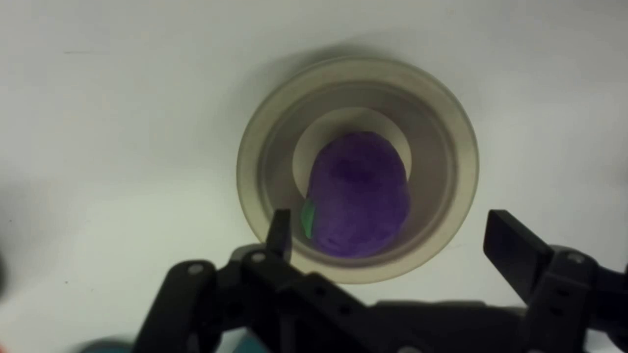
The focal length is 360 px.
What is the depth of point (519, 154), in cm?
27.0
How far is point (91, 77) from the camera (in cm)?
24.7
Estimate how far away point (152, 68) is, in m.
0.245
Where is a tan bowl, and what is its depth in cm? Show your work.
Position in the image: (352, 94)
Endpoints: (237, 170), (478, 170)
Span in the image = 478 - 237 = 241 px
True span ≈ 16.0 cm
Distance = focal length × true span / span in the image = 360 × 16.0 / 241 = 23.9 cm
